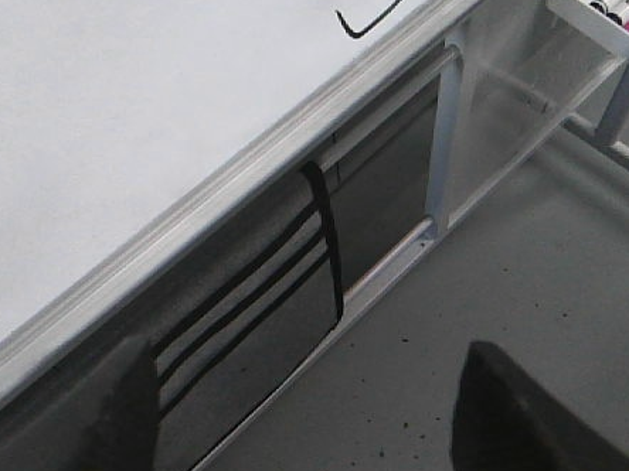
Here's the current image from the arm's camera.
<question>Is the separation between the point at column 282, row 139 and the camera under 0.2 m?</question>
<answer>no</answer>
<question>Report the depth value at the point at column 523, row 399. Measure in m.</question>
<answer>0.095 m or so.</answer>
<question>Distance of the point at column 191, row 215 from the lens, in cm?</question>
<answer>32.0 cm or so.</answer>
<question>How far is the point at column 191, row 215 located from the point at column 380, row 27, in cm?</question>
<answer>They're about 13.3 cm apart.</answer>
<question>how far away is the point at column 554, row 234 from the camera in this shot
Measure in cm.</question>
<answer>It's about 121.3 cm away.</answer>
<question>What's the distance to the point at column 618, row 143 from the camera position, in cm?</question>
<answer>The camera is 117.6 cm from the point at column 618, row 143.</answer>
